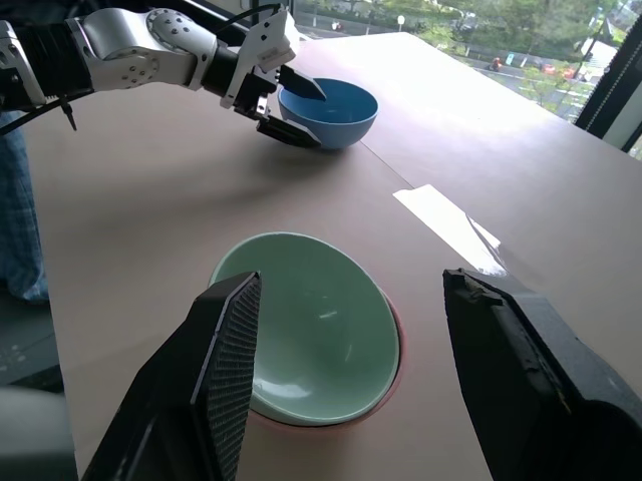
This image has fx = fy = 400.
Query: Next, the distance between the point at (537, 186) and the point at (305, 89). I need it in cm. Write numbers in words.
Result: Thirty-four centimetres
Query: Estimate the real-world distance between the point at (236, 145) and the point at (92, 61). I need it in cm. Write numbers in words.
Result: Nineteen centimetres
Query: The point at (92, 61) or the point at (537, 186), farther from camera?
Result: The point at (537, 186)
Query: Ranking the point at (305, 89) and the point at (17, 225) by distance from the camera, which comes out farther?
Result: The point at (17, 225)
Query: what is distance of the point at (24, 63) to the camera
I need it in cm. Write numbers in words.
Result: Thirty centimetres
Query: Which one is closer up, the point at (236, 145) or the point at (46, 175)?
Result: The point at (46, 175)
